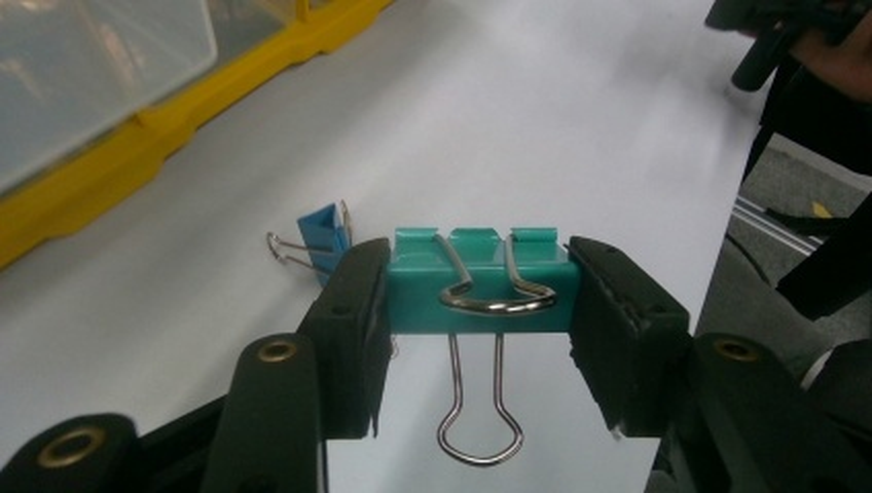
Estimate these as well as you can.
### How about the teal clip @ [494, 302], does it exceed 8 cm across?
nope

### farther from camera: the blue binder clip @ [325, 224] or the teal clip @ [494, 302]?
Of the blue binder clip @ [325, 224] and the teal clip @ [494, 302], the camera is farther from the blue binder clip.

